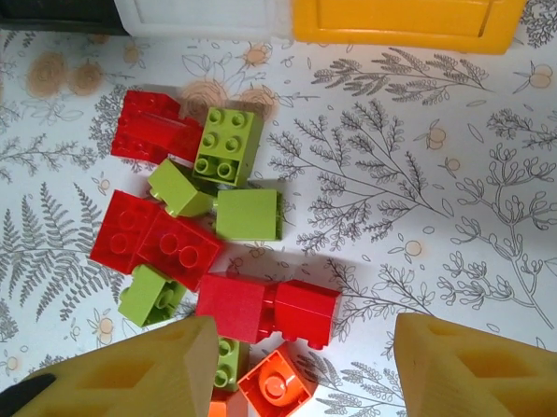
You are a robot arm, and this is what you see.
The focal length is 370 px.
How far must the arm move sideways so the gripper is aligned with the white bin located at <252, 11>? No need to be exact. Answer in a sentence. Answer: The TCP must translate sideways to align with the white bin located at <252, 11>, by 1 inch to the left.
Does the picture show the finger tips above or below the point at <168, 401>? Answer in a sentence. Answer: In the picture, the finger tips are above the point at <168, 401>.
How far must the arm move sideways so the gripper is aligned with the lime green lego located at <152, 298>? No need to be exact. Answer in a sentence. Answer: The TCP must translate sideways to align with the lime green lego located at <152, 298>, by 3 inches to the left.
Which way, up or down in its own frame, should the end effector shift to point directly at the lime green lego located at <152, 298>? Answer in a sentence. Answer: To aim directly at the lime green lego located at <152, 298>, the end effector must shift, in its own frame, down.
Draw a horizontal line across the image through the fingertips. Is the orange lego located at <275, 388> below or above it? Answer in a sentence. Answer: In the image, the orange lego located at <275, 388> is below the fingertips.
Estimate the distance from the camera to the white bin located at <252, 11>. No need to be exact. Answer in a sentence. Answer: The z-distance from the camera to the white bin located at <252, 11> is 9 inches.
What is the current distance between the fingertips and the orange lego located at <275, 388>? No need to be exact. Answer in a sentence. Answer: Measured from the fingertips, the orange lego located at <275, 388> is 5 inches away.
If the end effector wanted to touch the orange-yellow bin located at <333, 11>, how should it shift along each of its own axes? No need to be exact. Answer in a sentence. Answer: The TCP reaches the orange-yellow bin located at <333, 11> after a tool-frame translation of 1 inch to the right, 3 inches up and 6 inches forward.
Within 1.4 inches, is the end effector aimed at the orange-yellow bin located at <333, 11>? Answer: No.
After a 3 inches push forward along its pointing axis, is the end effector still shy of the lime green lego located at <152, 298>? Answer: Yes.
